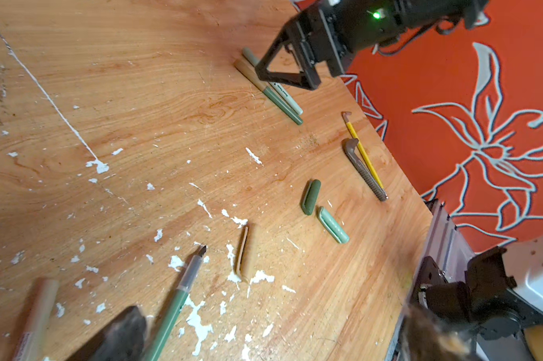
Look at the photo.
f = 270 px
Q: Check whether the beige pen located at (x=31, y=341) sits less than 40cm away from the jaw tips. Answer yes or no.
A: yes
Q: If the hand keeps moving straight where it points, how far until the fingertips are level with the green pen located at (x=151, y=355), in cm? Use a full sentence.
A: Only counting the approach direction, the green pen located at (x=151, y=355) is forward of the fingertip plane by 6.0cm.
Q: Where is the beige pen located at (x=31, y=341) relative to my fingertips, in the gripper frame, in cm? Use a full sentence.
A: The hand-frame displacement from the fingertips to the beige pen located at (x=31, y=341) is 14.9cm to the left, 7.9cm down and 4.4cm forward.
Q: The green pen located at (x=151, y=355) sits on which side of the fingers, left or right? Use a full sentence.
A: With respect to the fingers, the green pen located at (x=151, y=355) is located on the left.
